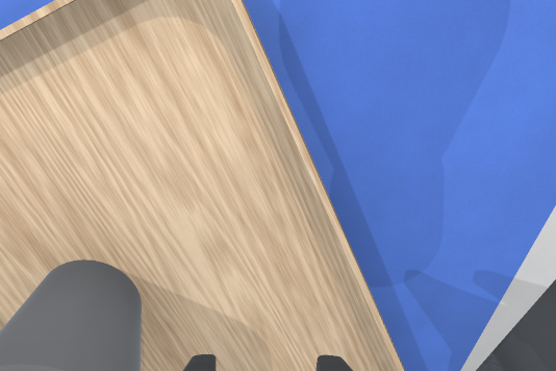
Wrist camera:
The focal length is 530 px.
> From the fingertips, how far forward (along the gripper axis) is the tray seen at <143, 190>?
about 0.118m
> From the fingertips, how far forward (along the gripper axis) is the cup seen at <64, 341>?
about 0.054m
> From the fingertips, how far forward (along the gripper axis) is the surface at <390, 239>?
about 0.121m
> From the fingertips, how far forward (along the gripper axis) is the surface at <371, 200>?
about 0.121m
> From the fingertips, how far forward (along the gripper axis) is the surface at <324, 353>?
about 0.118m
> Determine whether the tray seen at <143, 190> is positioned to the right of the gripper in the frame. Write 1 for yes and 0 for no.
0
